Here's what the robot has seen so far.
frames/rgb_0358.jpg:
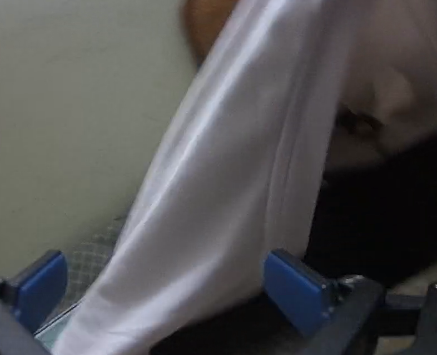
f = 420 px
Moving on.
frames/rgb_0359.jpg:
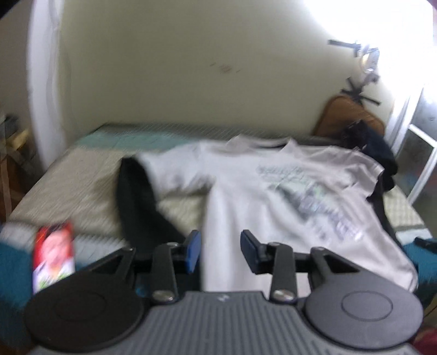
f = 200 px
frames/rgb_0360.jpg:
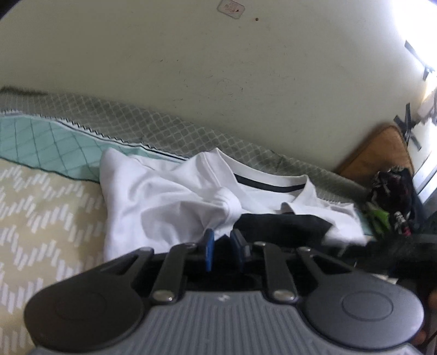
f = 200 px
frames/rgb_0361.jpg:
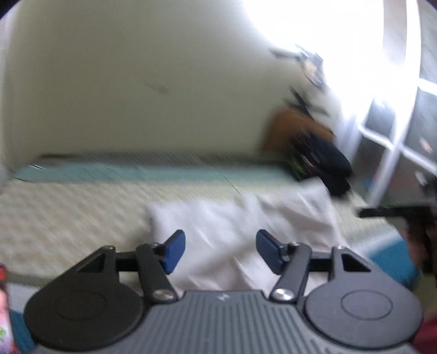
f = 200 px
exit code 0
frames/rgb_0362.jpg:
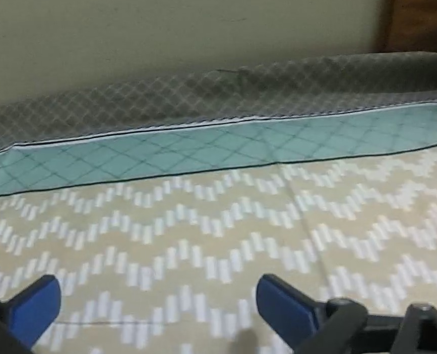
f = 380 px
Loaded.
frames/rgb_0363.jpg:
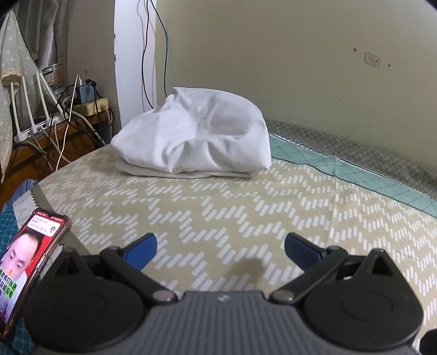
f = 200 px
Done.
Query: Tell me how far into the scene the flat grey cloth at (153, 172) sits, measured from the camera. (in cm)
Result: around 24.8 cm
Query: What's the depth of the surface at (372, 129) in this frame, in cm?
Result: around 33.2 cm
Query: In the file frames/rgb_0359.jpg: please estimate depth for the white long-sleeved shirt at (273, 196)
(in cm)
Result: around 41.1 cm
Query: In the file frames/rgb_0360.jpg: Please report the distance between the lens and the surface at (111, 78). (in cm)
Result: around 25.1 cm
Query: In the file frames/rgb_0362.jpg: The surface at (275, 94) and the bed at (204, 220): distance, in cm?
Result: around 17.8 cm
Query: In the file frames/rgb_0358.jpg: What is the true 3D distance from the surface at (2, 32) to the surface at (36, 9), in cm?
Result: around 5.5 cm
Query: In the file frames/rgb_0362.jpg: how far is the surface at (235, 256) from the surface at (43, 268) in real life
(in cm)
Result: around 10.6 cm
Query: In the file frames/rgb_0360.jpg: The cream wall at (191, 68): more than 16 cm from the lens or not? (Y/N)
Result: Y
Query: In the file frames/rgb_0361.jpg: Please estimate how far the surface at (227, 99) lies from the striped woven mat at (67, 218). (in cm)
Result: around 51.3 cm
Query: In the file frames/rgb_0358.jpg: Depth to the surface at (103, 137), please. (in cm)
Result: around 52.6 cm
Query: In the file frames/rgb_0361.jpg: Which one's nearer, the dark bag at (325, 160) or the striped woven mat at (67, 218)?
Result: the striped woven mat
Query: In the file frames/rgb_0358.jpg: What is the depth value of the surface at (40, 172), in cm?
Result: around 48.8 cm
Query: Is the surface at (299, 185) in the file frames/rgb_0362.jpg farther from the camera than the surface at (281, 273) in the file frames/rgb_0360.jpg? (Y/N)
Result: Y
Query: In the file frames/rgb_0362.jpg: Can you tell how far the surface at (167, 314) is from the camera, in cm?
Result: around 16.5 cm
